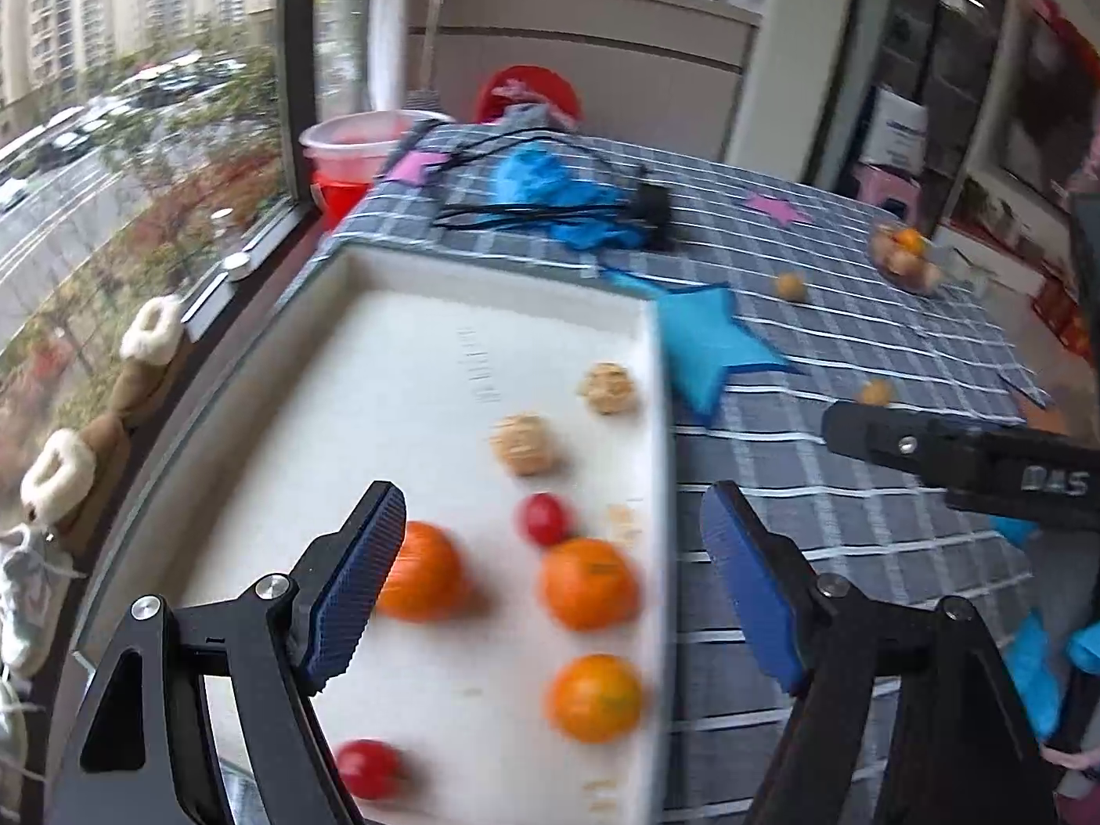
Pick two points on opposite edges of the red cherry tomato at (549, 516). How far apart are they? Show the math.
True span: about 2.1 cm
Opposite edges: (521, 530), (567, 508)
Apparent span = sqrt((567 - 521)^2 + (530 - 508)^2) = 51 px
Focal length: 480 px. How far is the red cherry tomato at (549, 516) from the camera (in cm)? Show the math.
Distance = focal length * true span / apparent span = 480 * 2.1 / 51 = 19.8 cm
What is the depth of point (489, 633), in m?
0.163
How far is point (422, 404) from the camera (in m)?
0.243
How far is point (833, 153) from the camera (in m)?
1.394
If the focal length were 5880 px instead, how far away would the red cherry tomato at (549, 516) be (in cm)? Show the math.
Distance = focal length * true span / apparent span = 5880 * 2.1 / 51 = 242.1 cm
